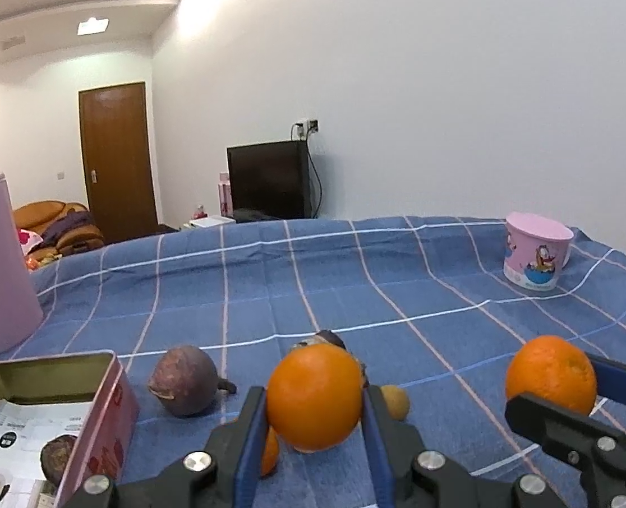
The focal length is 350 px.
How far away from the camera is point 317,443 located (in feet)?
0.328

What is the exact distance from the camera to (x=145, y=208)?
13.359ft

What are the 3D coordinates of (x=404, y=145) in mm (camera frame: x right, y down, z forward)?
(370, -458, 1340)

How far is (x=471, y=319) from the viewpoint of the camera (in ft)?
1.049

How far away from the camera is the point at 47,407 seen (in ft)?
0.656

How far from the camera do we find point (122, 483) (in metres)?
0.148

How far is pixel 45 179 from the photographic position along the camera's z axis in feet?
10.050

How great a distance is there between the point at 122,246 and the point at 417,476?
19.07 inches

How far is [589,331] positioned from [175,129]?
12.327 feet

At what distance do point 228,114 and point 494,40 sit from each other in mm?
1957

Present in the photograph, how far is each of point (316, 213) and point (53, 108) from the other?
3630 mm

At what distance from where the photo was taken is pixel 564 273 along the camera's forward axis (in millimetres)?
409

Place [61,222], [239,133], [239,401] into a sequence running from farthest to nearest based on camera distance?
1. [61,222]
2. [239,133]
3. [239,401]

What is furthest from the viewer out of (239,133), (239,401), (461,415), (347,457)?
(239,133)

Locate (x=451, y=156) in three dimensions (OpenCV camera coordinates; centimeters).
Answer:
(51.0, -38.1, 118.0)

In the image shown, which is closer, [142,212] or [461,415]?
[461,415]

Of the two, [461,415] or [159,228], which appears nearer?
[461,415]

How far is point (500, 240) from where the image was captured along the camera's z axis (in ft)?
1.582

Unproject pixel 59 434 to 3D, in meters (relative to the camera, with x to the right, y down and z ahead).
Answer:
(-0.190, 0.124, 0.176)

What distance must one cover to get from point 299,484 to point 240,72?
248.9cm

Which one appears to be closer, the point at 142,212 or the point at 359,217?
the point at 359,217

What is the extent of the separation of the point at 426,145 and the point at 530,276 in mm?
990

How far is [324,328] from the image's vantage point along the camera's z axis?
0.323 m
